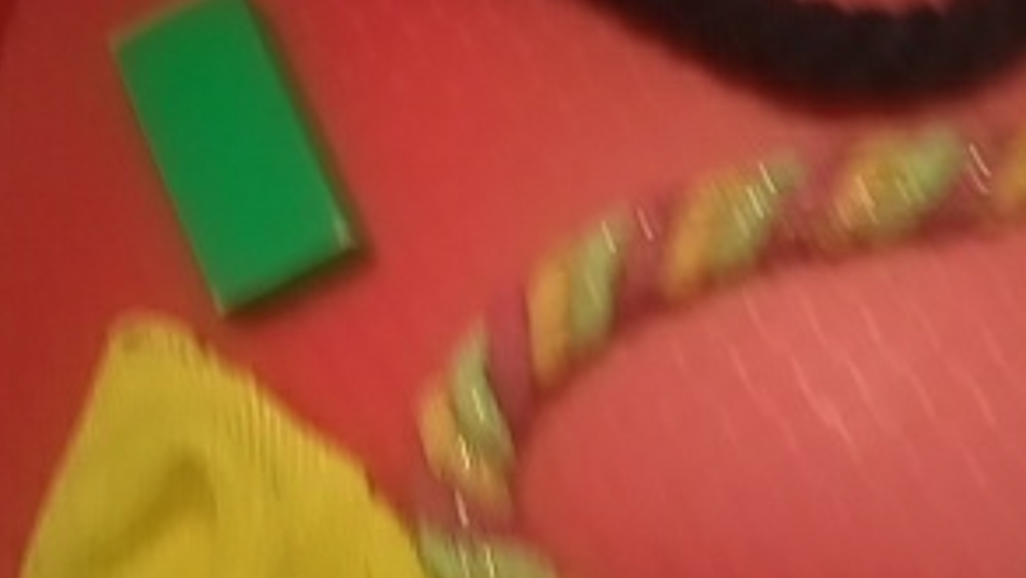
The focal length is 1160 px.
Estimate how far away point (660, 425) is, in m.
0.218
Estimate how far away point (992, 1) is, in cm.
22.0
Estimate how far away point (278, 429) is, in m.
0.204
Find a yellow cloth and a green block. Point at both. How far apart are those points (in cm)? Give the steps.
Yellow cloth: at (222, 569), depth ≈ 19.9 cm
Green block: at (243, 173), depth ≈ 22.2 cm
Gap in the image plane ≈ 7.3 cm
Depth gap = 22.2 − 19.9 = 2.3 cm
Straight-line distance = √(gap in the image plane² + depth gap²) = √(7.3² + 2.3²) = 7.7 cm
